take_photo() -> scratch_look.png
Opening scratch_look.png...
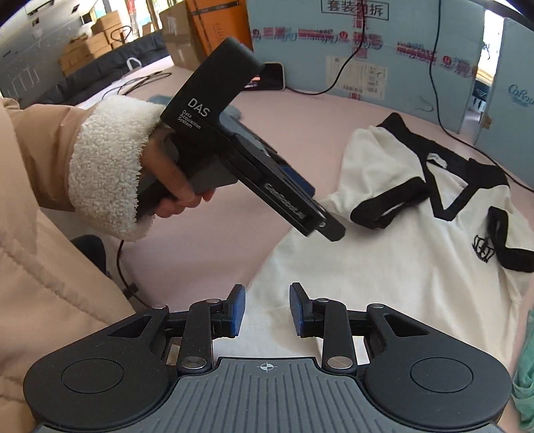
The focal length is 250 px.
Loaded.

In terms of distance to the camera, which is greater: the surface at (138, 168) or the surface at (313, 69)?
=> surface at (313, 69)
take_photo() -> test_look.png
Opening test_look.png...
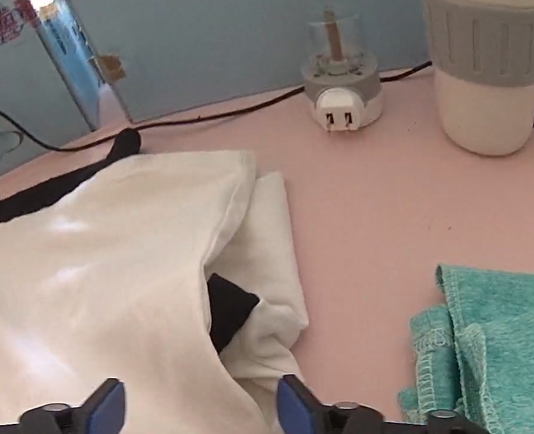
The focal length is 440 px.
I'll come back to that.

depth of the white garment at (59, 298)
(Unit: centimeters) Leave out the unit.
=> 23.1
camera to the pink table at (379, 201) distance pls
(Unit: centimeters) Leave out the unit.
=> 26.2
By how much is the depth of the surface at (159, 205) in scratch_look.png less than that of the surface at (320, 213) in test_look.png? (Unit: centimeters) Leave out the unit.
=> 7.0
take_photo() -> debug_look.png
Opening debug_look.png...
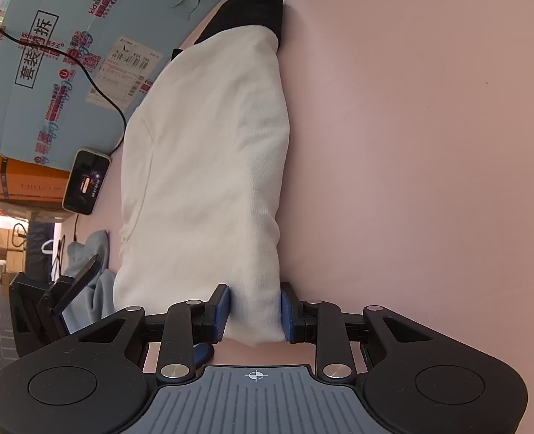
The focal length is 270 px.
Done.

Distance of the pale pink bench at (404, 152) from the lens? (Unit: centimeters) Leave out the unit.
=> 12.8
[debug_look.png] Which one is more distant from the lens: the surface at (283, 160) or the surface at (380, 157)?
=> surface at (283, 160)
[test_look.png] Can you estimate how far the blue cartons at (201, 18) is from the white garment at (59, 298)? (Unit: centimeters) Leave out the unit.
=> 24.1
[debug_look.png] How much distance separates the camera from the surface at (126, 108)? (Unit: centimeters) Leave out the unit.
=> 39.4
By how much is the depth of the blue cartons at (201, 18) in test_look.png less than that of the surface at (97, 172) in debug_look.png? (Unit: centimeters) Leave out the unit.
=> 12.7
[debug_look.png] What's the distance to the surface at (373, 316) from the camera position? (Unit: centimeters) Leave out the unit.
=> 8.4
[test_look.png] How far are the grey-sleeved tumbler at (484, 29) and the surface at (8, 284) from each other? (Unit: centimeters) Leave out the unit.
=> 32.6
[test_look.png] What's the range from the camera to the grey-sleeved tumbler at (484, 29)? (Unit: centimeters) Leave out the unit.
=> 20.4
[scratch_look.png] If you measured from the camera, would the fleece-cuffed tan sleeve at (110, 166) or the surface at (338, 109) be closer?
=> fleece-cuffed tan sleeve at (110, 166)
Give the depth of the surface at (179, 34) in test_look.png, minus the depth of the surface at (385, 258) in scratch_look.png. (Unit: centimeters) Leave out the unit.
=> 10.8
